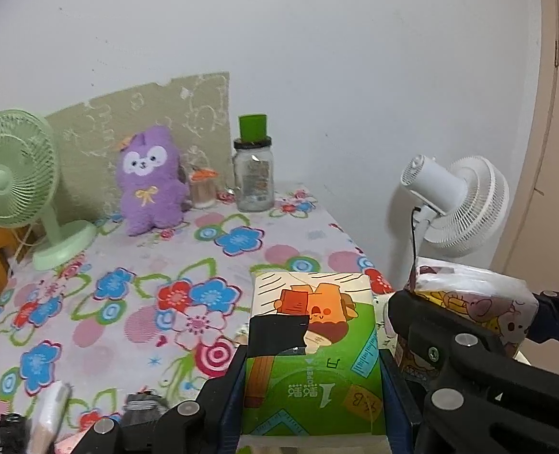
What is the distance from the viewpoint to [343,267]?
0.41 meters

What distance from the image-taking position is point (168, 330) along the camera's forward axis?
31.4 cm

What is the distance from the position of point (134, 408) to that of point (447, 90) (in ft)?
3.09

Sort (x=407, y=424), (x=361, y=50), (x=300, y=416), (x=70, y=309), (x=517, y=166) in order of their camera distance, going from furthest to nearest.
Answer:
(x=517, y=166) → (x=361, y=50) → (x=70, y=309) → (x=300, y=416) → (x=407, y=424)

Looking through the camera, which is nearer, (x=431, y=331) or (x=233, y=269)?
(x=431, y=331)

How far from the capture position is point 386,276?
0.95m

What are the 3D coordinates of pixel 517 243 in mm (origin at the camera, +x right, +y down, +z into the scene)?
(925, 21, 886)

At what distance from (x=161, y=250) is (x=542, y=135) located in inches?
47.16

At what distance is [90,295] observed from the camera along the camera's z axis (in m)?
0.37

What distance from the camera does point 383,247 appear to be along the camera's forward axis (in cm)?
88.8

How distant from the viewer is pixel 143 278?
1.324ft

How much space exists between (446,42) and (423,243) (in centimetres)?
58.7

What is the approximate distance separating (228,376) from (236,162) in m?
0.48

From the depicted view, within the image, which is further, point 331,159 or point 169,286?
point 331,159

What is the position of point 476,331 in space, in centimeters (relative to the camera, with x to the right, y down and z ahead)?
(5.7, 2.9, 6.8)

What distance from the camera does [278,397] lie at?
85 mm

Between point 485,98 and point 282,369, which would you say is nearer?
point 282,369

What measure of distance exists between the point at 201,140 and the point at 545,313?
65.1 centimetres

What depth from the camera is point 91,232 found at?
53.4 cm

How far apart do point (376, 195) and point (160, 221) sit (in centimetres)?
56.6

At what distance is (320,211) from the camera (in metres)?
0.57

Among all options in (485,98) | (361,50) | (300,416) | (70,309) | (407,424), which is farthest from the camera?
(485,98)

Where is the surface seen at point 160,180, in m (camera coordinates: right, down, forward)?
(-0.224, -0.094, 0.523)
